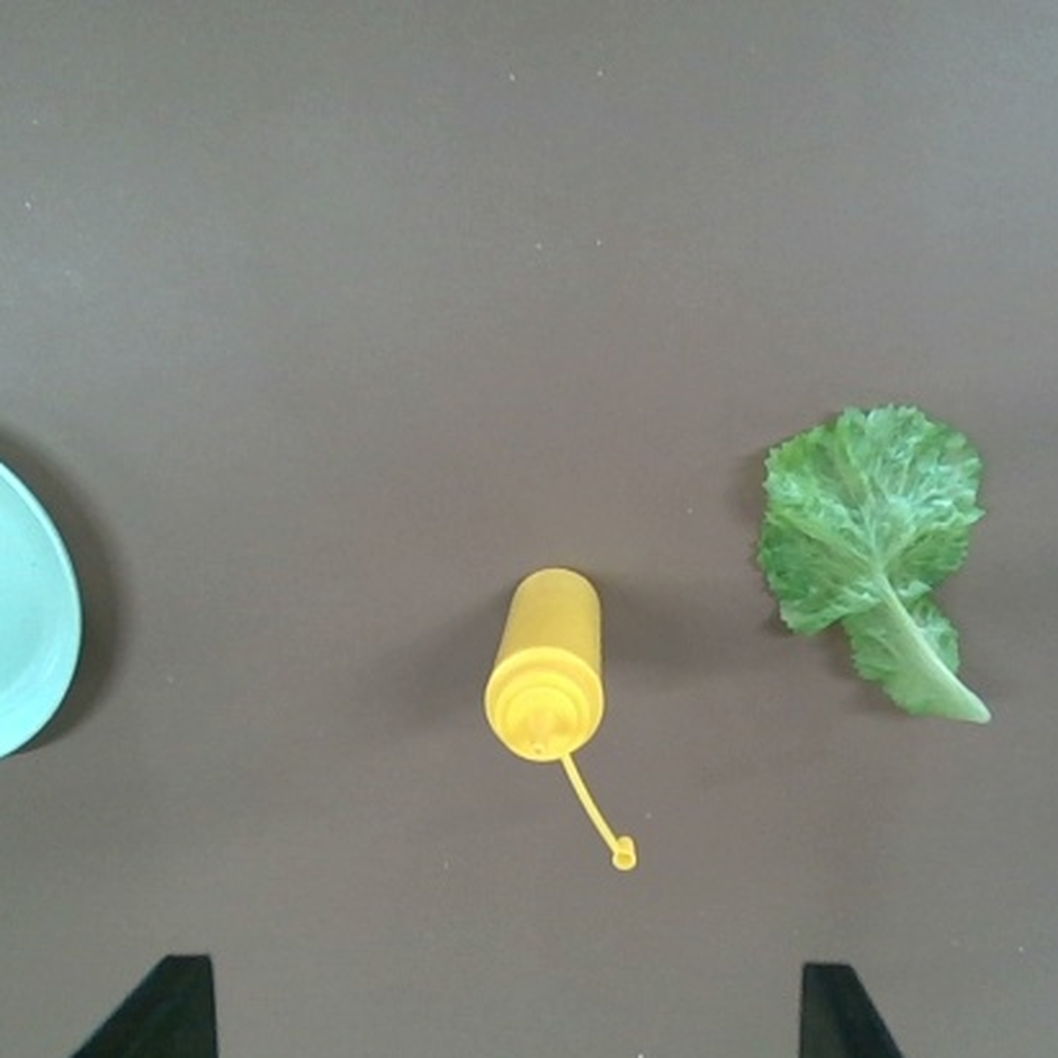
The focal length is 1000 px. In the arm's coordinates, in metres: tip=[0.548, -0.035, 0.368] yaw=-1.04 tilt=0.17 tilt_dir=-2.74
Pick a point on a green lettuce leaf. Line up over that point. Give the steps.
Green lettuce leaf: pixel (871, 495)
Spot straight below the gripper: (569, 537)
Gap right in the image ≈ 0.149 m
Gap up in the image ≈ 0.024 m
Image right, in the arm's axes = (cos(yaw), sin(yaw)) = (cos(-1.04), sin(-1.04)) = (0.506, -0.862)
Image up, in the arm's axes = (-sin(yaw), cos(yaw)) = (0.862, 0.506)
Move = gap right × image right + gap up × image up = 0.149 × (0.506, -0.862) + 0.024 × (0.862, 0.506) = (0.096, -0.116) m
Target = tip + move = (0.548, -0.035) + (0.096, -0.116) = (0.644, -0.151) m
Distance to move = √(0.096² + (-0.116)²) = 0.151 m
Lined up before moving (within 0.02 m)? 0.151 ≥ 0.02, so no
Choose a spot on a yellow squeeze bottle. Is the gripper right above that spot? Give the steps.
Yellow squeeze bottle: pixel (544, 693)
Spot straight below the gripper: (569, 537)
Gap right in the image ≈ -0.007 m
Gap up in the image ≈ -0.031 m
Image right, in the arm's axes = (cos(yaw), sin(yaw)) = (cos(-1.04), sin(-1.04)) = (0.506, -0.862)
Image up, in the arm's axes = (-sin(yaw), cos(yaw)) = (0.862, 0.506)
Move = gap right × image right + gap up × image up = -0.007 × (0.506, -0.862) + (-0.031) × (0.862, 0.506) = (-0.030, -0.010) m
Target = tip + move = (0.548, -0.035) + (-0.030, -0.010) = (0.518, -0.045) m
Distance to move = √((-0.030)² + (-0.010)²) = 0.032 m
Lined up (within 0.02 m)? 0.032 ≥ 0.02, so no
